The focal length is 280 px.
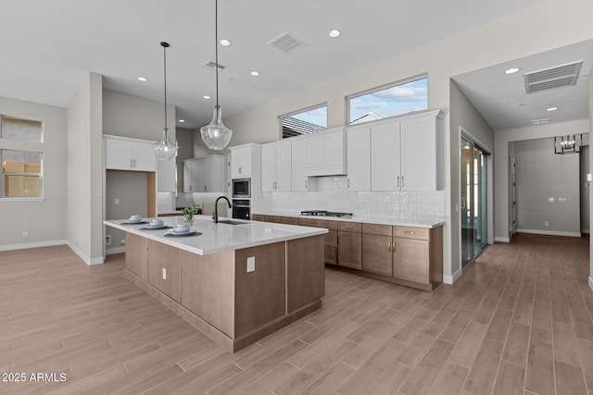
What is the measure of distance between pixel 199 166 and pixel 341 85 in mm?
4851

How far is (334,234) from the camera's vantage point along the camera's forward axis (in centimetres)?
452

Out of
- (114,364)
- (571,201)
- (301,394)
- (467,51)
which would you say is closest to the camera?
(301,394)

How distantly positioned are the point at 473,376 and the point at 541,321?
1.45 meters

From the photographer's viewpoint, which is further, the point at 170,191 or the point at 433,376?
the point at 170,191

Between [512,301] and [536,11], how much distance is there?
3340 millimetres

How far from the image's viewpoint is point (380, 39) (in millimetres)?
3848

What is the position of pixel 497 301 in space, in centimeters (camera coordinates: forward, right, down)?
(329, 236, 122)

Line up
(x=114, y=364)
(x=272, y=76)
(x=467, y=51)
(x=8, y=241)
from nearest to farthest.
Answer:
(x=114, y=364), (x=467, y=51), (x=272, y=76), (x=8, y=241)

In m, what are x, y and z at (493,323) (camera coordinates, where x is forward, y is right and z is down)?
(2.73, 1.93, 1.23)

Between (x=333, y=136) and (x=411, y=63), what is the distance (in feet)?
5.25

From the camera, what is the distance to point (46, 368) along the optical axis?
2.03 m

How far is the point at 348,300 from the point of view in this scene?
330 cm

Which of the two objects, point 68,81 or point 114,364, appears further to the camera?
point 68,81

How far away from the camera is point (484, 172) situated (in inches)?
251

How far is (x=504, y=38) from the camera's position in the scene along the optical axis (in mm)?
3389

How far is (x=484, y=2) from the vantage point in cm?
311

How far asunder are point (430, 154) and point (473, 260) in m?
2.56

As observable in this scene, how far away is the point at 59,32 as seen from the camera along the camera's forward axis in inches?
144

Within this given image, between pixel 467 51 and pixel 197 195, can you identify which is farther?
pixel 197 195

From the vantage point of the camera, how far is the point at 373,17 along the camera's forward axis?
11.0 ft

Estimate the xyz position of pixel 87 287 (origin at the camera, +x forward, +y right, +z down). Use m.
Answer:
(3.77, -2.82, 1.21)

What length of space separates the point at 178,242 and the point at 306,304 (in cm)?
143
